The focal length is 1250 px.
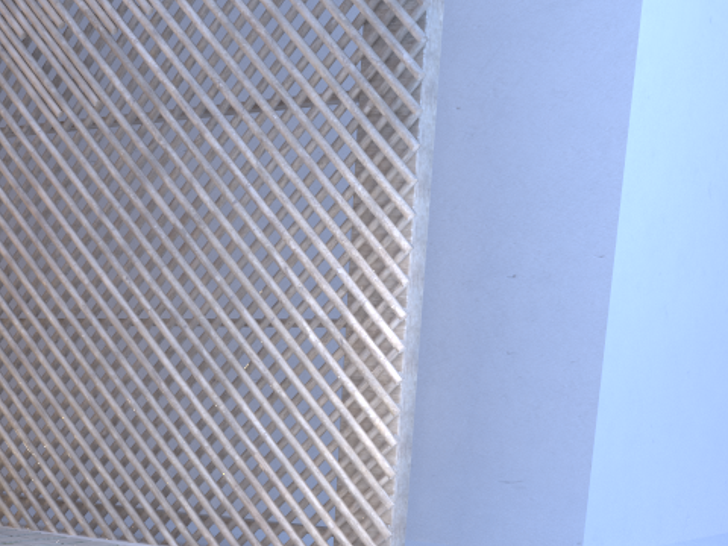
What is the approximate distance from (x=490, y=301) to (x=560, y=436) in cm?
66

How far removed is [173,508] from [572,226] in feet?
6.44

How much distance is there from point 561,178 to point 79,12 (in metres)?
2.05

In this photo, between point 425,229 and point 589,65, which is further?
point 589,65

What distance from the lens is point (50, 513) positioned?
6.21 meters

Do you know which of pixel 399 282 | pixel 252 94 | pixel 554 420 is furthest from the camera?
pixel 554 420

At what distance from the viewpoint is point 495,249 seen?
570 cm

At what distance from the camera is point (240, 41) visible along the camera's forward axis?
16.9 ft

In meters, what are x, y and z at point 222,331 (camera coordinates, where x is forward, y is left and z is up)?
(6.50, 0.70, -0.28)

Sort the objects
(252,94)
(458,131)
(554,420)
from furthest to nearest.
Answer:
(458,131), (554,420), (252,94)

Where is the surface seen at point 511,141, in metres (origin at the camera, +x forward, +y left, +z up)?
(5.72, -0.59, 0.48)

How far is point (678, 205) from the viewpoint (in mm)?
5911

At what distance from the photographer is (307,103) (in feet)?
16.8

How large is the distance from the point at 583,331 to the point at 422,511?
1.05 meters

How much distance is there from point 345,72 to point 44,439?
1.93m

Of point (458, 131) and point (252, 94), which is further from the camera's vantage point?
point (458, 131)

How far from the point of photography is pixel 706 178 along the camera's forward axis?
6147 millimetres

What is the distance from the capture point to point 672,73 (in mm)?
5764

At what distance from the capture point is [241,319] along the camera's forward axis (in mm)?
5104

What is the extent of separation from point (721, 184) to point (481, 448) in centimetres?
166

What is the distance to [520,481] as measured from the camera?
550 cm

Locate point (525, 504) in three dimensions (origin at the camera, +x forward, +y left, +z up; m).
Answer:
(5.47, -0.71, -0.96)

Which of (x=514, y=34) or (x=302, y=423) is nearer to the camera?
(x=302, y=423)
